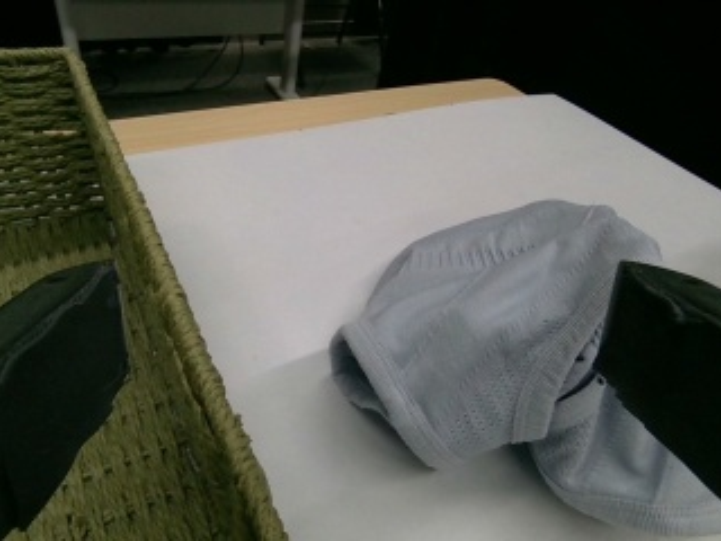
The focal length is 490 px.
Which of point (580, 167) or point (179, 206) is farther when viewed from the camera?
point (580, 167)

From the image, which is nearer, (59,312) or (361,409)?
(59,312)

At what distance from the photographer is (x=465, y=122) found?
0.55 metres

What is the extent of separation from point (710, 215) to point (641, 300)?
0.53m

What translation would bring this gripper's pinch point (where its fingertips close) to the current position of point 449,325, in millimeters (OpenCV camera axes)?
(38, 18, 112)

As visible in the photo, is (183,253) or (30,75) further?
(183,253)

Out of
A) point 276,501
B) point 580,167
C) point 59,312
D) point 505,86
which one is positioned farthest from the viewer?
point 505,86

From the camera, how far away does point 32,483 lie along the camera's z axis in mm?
61

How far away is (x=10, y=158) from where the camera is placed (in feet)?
0.91

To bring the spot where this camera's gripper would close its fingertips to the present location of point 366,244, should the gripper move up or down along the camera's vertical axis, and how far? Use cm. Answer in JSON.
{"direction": "up", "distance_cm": 2.7}

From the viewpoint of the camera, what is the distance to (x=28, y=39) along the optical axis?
63.75 inches

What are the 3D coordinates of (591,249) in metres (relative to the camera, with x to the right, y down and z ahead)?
(0.106, -0.010, 0.231)

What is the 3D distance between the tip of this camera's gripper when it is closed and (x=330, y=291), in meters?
0.21

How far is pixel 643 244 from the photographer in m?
0.21

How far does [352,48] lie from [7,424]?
275.4 cm

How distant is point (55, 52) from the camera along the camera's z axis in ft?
0.84

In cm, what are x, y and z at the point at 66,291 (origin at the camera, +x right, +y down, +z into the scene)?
(-4.7, 0.3, 7.4)

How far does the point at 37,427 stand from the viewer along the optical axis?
0.06 m

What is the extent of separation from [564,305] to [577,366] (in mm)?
28

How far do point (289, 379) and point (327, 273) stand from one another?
9.0 centimetres

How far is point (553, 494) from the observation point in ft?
0.83

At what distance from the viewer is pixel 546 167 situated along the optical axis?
51.3 cm

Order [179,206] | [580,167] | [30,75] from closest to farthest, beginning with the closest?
[30,75] → [179,206] → [580,167]

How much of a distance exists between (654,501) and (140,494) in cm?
21.7

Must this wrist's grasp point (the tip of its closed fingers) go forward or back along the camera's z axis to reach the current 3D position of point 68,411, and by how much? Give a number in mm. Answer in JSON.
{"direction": "back", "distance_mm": 44}

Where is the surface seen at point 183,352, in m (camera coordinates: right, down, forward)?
(-0.051, 0.024, 0.137)

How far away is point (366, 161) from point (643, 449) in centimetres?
31.7
